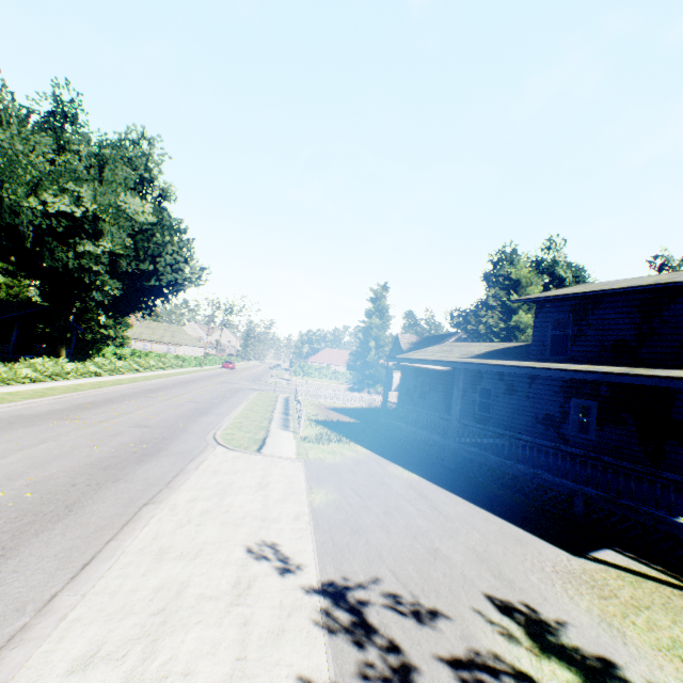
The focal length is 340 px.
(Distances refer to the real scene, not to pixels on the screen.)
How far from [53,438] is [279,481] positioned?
25.4 ft

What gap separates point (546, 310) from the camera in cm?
1669

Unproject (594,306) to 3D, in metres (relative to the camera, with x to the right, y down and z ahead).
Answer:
(11.03, -1.51, 14.87)

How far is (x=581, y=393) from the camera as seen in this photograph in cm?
1484

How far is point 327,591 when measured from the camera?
5.44 meters

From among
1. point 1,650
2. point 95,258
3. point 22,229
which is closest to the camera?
point 1,650

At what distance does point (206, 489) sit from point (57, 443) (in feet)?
19.2

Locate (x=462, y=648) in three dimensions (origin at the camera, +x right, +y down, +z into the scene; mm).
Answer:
(1650, 4180, 4652)

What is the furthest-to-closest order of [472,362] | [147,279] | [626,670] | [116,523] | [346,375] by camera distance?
[346,375] → [147,279] → [472,362] → [116,523] → [626,670]

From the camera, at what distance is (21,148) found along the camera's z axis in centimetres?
2366

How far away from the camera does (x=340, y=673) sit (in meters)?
4.02

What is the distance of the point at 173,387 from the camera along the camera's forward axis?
2752 cm

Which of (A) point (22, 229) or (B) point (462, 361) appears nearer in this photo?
(B) point (462, 361)

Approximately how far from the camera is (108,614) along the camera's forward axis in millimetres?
4387

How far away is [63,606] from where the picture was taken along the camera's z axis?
4.41 m

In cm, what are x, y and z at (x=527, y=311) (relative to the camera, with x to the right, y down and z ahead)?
(1863, -304, 3416)

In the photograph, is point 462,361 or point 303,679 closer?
point 303,679

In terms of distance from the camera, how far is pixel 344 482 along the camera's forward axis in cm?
1059

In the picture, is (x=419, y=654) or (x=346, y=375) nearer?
(x=419, y=654)

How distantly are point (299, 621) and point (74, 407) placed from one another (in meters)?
16.5

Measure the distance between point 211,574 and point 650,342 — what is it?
1620 cm

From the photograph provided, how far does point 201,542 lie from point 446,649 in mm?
4292

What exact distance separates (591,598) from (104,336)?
59.9 m
